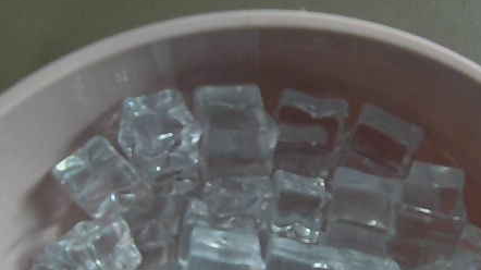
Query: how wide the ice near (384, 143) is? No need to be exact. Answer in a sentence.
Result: The real width of the ice near (384, 143) is roughly 1 in.
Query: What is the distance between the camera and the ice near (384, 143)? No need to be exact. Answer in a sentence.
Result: The range from the camera to the ice near (384, 143) is 7 in.
